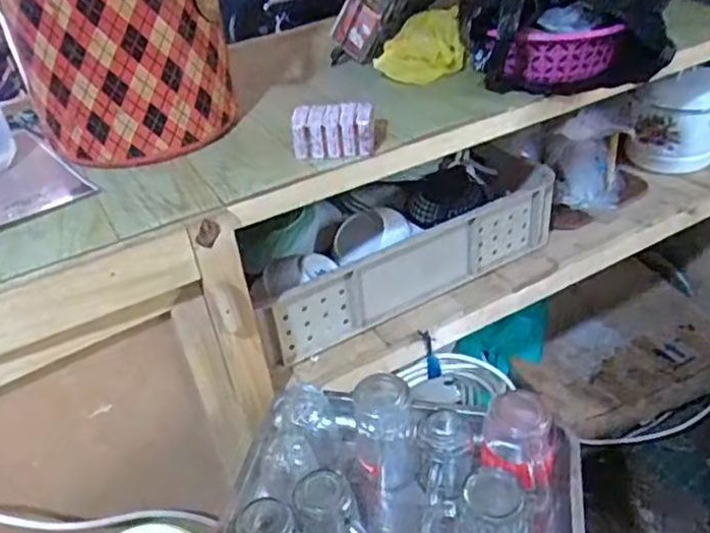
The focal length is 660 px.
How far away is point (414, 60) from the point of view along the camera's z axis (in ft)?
3.322

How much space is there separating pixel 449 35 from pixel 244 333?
0.562m

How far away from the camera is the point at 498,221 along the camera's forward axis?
110.2 centimetres

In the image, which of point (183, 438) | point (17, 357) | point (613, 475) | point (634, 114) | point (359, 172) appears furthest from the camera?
point (613, 475)

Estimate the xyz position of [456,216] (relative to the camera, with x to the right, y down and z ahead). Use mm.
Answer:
(166, -83, 1080)

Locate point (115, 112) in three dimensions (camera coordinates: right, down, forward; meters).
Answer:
(-0.301, -0.193, 0.827)

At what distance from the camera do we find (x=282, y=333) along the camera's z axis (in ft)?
3.221

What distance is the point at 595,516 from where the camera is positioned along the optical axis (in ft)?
4.878

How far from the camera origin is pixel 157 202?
78.8cm

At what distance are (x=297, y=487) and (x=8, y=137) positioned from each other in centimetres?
62.7

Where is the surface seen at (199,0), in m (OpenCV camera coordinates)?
(-0.194, -0.332, 0.823)

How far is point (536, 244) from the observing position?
1171mm

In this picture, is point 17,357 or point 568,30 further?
point 568,30

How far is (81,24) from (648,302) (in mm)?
1517

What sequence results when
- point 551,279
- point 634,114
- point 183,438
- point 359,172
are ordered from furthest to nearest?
point 634,114 > point 551,279 > point 183,438 > point 359,172

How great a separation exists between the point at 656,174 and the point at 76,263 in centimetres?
112.7

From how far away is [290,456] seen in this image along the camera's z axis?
72.8 cm

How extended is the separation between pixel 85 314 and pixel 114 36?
0.328 meters

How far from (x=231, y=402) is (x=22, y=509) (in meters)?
0.288

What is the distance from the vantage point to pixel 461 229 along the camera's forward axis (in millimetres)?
1060

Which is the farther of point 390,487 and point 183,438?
point 183,438

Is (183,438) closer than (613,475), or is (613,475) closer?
(183,438)

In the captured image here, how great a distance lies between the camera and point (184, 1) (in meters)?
0.805
